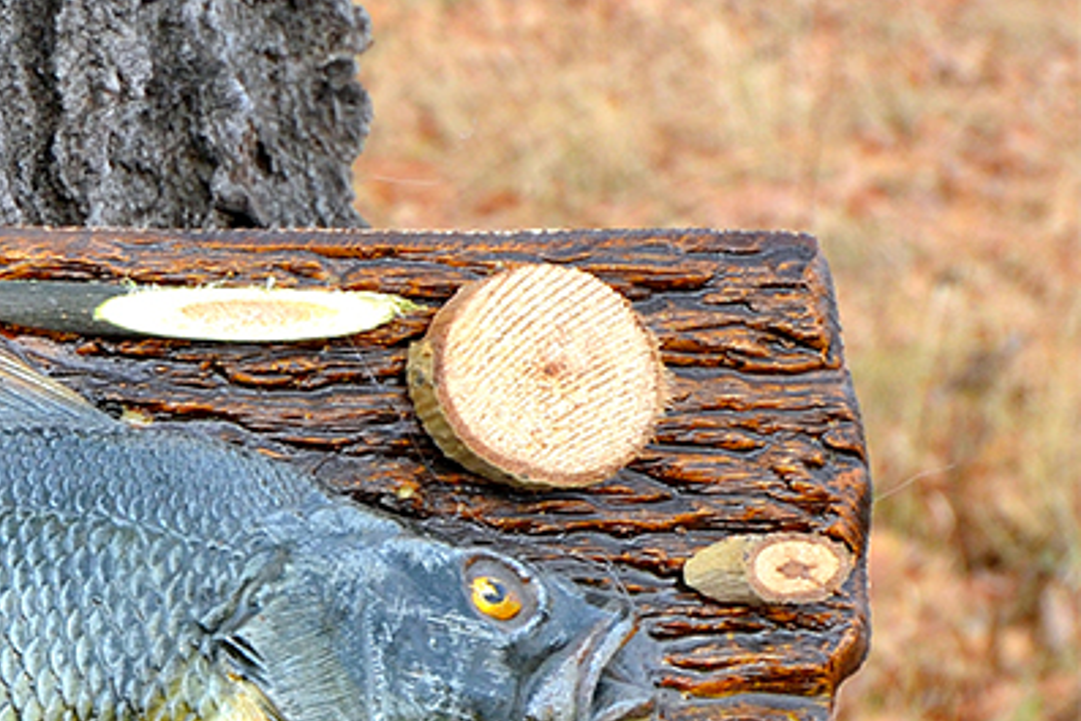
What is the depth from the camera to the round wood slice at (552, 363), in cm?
109.9
